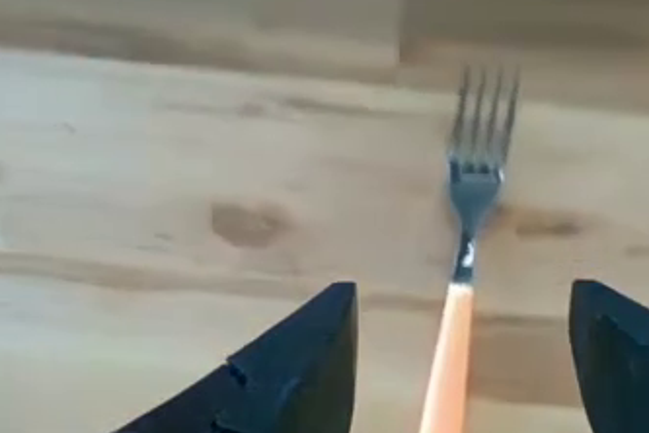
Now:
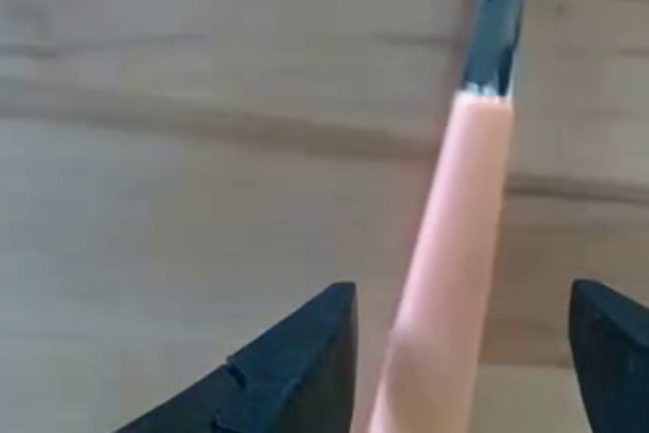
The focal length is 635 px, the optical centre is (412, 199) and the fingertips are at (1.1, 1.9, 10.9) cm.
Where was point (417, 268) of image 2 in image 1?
[435, 364]
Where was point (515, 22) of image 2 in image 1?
[473, 252]
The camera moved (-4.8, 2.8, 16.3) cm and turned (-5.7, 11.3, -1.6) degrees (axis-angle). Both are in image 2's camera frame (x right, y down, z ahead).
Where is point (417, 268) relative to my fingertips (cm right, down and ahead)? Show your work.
Same point in image 1: (435, 364)
Lens distortion: small
Corrected for the turn = (435, 364) rotated by (5.7, -11.3, 1.6) degrees = (306, 298)
Parallax in x = 306 - 417 = -111 px
Pixels from centre = 306 - 412 = -106 px
Depth = (focal length * move right - pixels from centre * move ahead) / parallax = (635 * (-4.8) - (-106) * 16.3) / (-111) = (-3048 - (-1727.8)) / (-111) = -1320.2 / (-111) = 11.9 cm
Right of the camera = (x - centre x) * depth / focal length = (417 - 412) * 11.9 / 635 = 0.1 cm
Down from the camera = (y - centre y) * depth / focal length = (268 - 199) * 11.9 / 635 = 1.3 cm
Offset = (right, down, depth) - fingertips = (0.1, 1.3, 11.9) - (1.1, 1.9, 10.9) = (-1.0, -0.6, 1.0) cm
Would the fingertips close on that exact spot? maybe
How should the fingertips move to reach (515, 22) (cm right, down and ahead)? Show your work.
Same point in image 1: (473, 252)
Lens distortion: small
Corrected for the turn = (473, 252) rotated by (5.7, -11.3, 1.6) degrees = (347, 188)
Parallax in x = 347 - 515 = -168 px
Pixels from centre = 347 - 412 = -65 px
Depth = (focal length * move right - pixels from centre * move ahead) / parallax = (635 * (-4.8) - (-65) * 16.3) / (-168) = (-3048 - (-1059.5)) / (-168) = -1988.5 / (-168) = 11.8 cm
Right of the camera = (x - centre x) * depth / focal length = (515 - 412) * 11.8 / 635 = 1.9 cm
Down from the camera = (y - centre y) * depth / focal length = (22 - 199) * 11.8 / 635 = -3.3 cm
Offset = (right, down, depth) - fingertips = (1.9, -3.3, 11.8) - (1.1, 1.9, 10.9) = (0.8, -5.2, 0.9) cm
Would the fingertips close on that exact spot? no
